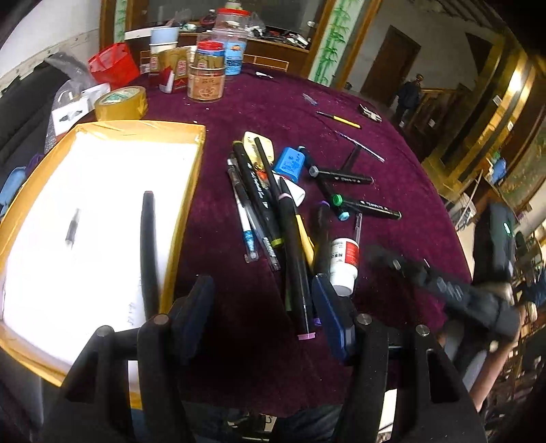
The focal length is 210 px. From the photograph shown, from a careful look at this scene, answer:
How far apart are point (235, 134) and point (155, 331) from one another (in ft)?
1.087

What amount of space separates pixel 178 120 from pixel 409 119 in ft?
11.675

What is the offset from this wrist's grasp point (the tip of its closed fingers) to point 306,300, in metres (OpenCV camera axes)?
(0.038, 0.030, 0.038)

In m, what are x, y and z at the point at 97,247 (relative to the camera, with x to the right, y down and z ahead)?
(-0.164, 0.023, 0.161)

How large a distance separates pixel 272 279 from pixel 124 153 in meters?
0.260

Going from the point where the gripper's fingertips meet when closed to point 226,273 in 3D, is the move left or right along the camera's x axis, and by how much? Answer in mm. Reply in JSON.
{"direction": "left", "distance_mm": 35}

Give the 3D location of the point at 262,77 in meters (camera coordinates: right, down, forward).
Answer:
(-0.002, -0.475, 0.564)

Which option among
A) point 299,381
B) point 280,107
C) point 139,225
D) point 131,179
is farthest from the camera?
point 280,107

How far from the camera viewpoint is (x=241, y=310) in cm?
17.7

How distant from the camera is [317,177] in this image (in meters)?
0.291

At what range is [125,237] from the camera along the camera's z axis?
0.582 feet

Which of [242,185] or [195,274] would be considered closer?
[195,274]

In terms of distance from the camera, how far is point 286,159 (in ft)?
0.962

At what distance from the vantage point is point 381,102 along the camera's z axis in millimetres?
3724

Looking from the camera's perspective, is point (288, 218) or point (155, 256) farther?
point (288, 218)

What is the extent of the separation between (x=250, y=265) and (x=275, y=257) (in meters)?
0.026

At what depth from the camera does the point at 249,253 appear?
210mm

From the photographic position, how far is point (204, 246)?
206mm

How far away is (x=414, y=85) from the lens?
195.7cm

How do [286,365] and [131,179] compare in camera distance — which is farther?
[131,179]

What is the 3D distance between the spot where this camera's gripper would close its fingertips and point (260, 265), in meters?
0.077

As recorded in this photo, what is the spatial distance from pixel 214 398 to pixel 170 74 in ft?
1.818

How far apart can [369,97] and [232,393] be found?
5.280 meters

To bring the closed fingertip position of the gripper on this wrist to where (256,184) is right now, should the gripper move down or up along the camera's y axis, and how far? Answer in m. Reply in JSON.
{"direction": "up", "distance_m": 0.078}

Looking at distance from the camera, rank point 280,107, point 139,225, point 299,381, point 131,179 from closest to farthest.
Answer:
1. point 299,381
2. point 139,225
3. point 131,179
4. point 280,107

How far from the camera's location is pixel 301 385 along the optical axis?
14.4 centimetres

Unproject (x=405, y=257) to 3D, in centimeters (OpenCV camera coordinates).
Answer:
(21.8, 5.0, 26.4)
